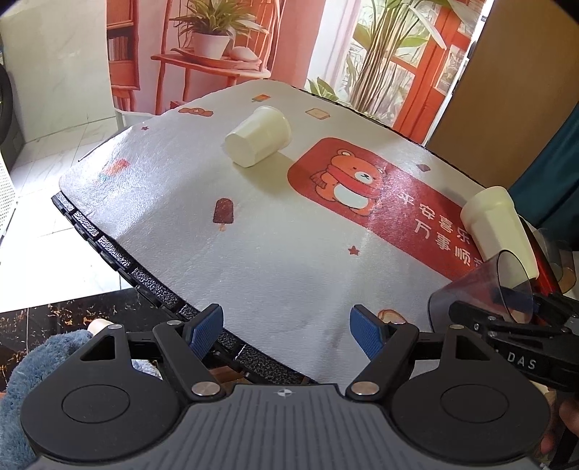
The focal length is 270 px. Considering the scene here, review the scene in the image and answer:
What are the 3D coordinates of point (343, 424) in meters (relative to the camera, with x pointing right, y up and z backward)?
(0.013, -0.038, -0.048)

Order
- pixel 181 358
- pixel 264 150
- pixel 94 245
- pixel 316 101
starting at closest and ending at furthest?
pixel 181 358 → pixel 94 245 → pixel 264 150 → pixel 316 101

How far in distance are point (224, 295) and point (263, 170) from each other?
17.6 cm

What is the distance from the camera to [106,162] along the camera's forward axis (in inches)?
11.44

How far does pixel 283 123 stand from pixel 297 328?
239 millimetres

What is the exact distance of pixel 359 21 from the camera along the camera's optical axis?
0.492 m

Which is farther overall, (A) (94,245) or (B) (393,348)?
(A) (94,245)

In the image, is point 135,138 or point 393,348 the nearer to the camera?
point 393,348

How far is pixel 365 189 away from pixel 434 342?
0.947ft

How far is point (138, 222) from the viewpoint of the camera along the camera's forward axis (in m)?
0.247

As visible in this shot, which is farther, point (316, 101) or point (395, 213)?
point (316, 101)

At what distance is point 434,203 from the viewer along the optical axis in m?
0.367

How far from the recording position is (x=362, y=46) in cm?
54.4

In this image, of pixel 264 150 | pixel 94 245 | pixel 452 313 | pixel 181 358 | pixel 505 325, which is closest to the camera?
pixel 181 358

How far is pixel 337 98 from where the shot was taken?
0.684 m

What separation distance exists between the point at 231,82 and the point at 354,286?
0.776m

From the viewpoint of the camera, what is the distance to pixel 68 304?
0.616m

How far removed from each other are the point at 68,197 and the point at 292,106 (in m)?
0.413

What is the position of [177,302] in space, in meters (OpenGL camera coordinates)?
(-0.089, -0.048, -0.211)

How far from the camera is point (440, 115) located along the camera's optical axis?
59.6cm

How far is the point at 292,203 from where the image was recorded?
303 millimetres

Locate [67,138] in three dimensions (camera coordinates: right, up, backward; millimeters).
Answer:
(-1260, 618, -1092)

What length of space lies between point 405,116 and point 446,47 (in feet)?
0.811
